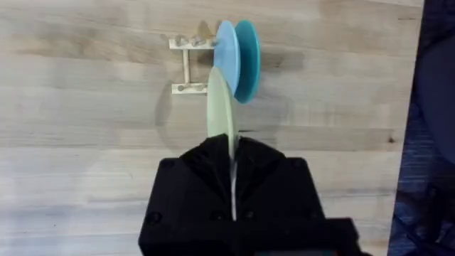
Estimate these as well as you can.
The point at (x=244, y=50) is 3 inches above the tabletop.
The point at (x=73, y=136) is 0 inches above the tabletop.
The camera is 17 inches above the tabletop.
